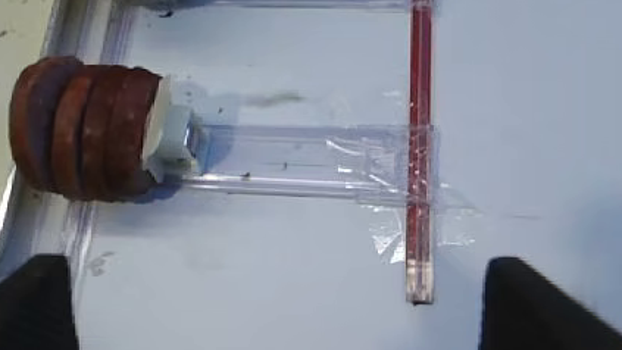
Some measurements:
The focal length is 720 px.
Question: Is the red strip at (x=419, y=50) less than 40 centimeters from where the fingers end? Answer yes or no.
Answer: Yes.

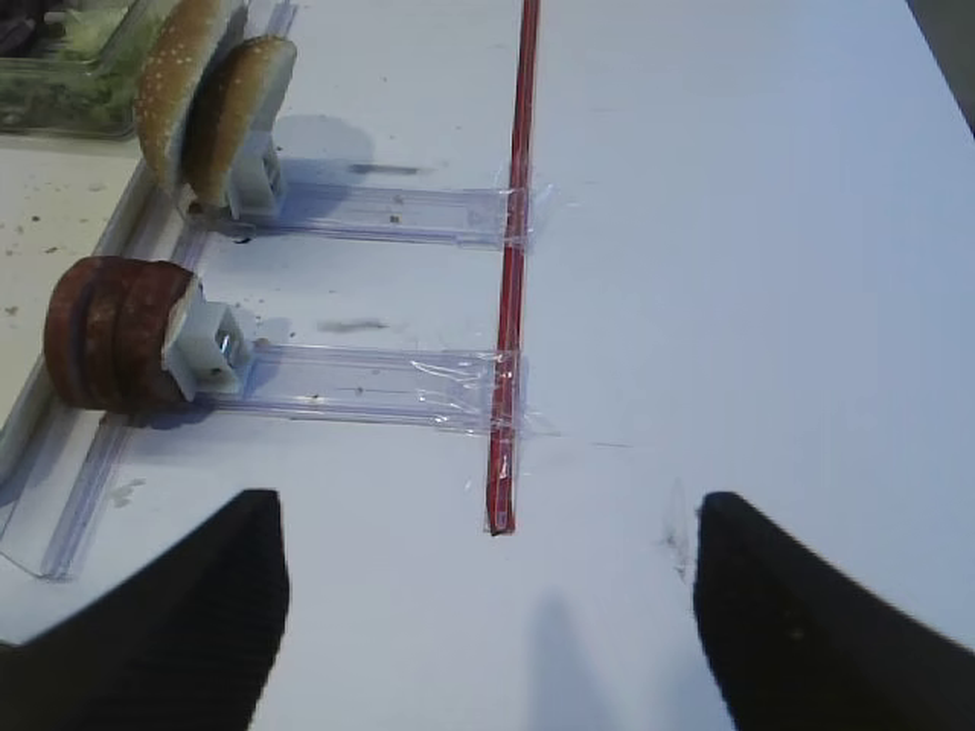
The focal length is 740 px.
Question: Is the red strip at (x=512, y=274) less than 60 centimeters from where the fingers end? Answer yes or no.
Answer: Yes.

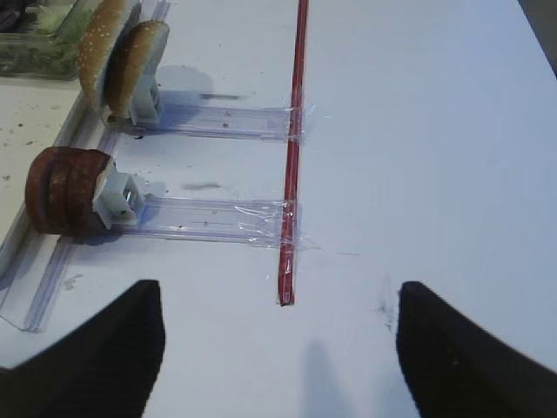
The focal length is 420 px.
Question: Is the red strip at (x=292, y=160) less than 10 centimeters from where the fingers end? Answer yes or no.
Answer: No.

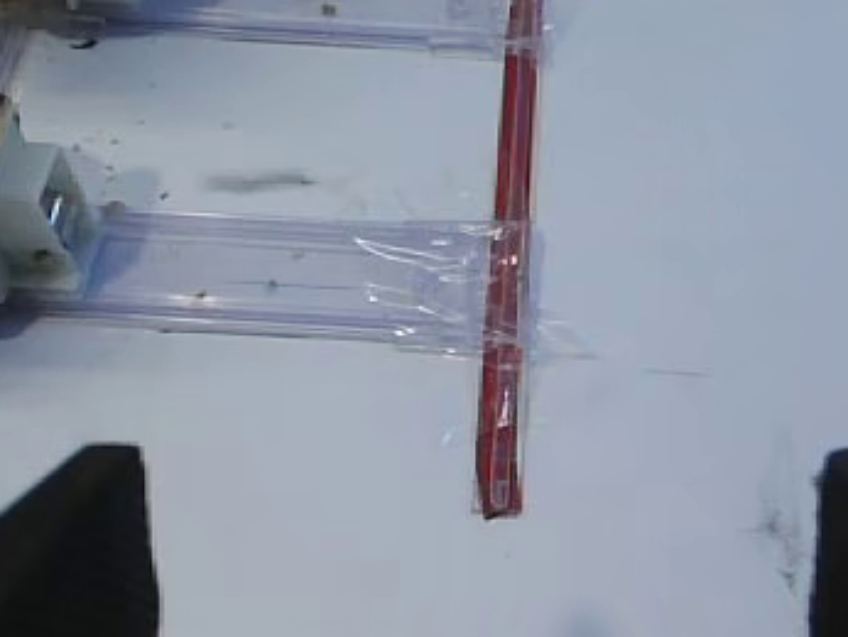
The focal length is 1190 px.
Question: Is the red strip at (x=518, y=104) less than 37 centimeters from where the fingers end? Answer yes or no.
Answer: Yes.

